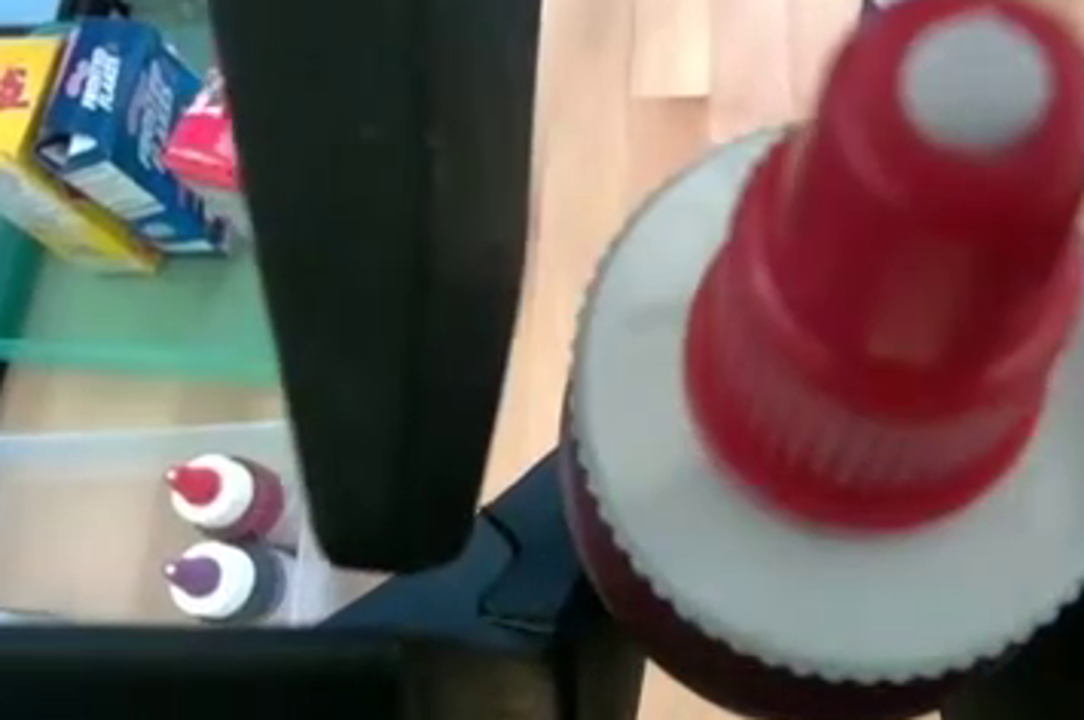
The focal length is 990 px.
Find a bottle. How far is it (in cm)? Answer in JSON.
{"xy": [233, 501], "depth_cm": 39.9}
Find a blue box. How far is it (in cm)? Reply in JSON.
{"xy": [126, 86], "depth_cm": 45.2}
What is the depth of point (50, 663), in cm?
3.5
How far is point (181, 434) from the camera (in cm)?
43.9
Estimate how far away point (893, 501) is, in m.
0.05
